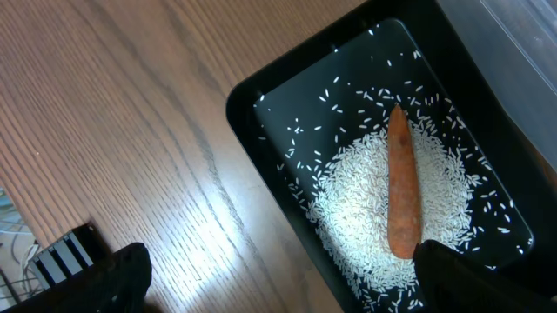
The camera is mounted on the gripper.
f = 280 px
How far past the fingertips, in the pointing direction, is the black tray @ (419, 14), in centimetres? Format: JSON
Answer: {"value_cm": 19}
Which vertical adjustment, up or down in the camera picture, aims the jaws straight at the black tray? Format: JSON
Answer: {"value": "up"}
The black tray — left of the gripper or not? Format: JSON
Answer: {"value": false}
